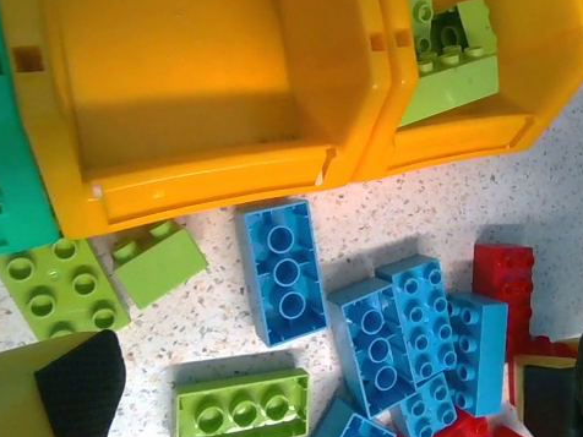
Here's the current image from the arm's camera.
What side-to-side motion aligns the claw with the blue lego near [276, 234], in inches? From here, 1.4 inches to the left.
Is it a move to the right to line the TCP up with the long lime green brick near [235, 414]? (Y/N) N
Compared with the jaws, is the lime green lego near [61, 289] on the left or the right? Left, that's it.
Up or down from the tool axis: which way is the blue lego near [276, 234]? In the tool frame, pointing straight at the blue lego near [276, 234] requires the gripper to move down.
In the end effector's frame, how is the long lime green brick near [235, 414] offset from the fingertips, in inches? The gripper should go 2.1 inches to the left, 5.1 inches down and 3.3 inches forward.
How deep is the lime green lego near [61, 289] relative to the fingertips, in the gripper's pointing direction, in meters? About 0.076 meters along the axis.
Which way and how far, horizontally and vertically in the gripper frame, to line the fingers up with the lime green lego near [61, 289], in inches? To center the lime green lego near [61, 289] on the tool axis, the gripper moves 4.4 inches to the left and 1.9 inches down.
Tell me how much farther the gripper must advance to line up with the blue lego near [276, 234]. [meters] Something like 0.125 meters.
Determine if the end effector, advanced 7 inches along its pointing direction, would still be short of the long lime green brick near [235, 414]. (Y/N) N
